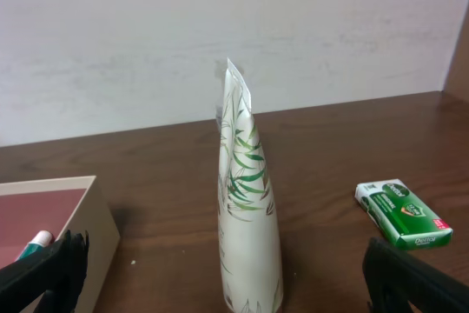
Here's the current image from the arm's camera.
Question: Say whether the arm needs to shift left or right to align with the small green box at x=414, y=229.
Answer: right

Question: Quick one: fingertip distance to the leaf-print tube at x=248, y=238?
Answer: 8.7 cm

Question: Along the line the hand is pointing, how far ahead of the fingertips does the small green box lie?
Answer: 14.7 cm

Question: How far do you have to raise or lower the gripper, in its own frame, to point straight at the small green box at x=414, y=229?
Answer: down: 10.8 cm

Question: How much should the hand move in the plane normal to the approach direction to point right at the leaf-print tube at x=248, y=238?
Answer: right: 1.5 cm, down: 5.1 cm

